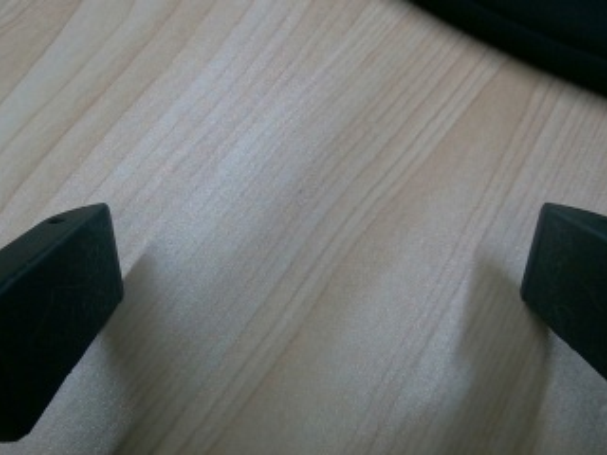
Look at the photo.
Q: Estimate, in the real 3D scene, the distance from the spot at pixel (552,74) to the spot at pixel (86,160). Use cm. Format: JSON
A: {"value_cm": 14}
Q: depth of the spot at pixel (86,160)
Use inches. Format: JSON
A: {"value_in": 4}
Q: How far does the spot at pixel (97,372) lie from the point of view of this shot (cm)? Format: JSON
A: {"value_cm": 9}
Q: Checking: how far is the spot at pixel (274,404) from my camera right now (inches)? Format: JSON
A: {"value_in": 3}
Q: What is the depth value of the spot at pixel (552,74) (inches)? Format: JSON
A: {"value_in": 5}
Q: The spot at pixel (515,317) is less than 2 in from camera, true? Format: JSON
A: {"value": false}
